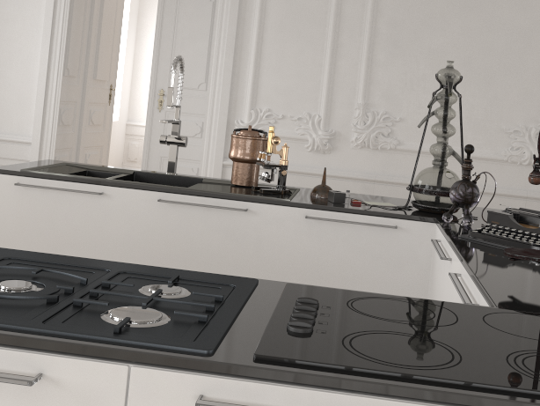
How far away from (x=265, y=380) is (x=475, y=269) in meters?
1.08

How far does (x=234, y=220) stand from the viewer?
3240mm

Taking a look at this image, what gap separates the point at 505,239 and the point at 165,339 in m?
1.59

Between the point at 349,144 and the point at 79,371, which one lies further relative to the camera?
the point at 349,144

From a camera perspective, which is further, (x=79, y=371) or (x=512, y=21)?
(x=512, y=21)

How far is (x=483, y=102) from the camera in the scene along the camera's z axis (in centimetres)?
589

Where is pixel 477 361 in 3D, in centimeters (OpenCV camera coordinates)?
(34, 25, 129)

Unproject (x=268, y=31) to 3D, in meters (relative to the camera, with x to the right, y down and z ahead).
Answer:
(-0.01, -1.35, 6.03)

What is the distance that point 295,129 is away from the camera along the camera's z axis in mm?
6083

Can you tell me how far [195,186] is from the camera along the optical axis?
3496mm

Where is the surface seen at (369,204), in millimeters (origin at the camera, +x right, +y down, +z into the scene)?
(422, 6, 3293)

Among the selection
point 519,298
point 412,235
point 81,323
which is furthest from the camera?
point 412,235

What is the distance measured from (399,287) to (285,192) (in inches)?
26.0

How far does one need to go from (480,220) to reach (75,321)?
2.23m

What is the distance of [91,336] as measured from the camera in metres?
1.24

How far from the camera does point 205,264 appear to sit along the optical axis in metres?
3.27

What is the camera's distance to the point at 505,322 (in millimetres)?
1551

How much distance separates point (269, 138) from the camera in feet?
11.3

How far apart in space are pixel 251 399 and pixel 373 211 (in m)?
2.05

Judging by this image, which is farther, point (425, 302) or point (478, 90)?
point (478, 90)

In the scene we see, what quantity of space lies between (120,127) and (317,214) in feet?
28.1

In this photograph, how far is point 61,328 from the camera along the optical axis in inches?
49.6

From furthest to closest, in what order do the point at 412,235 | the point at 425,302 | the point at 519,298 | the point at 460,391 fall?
the point at 412,235
the point at 519,298
the point at 425,302
the point at 460,391
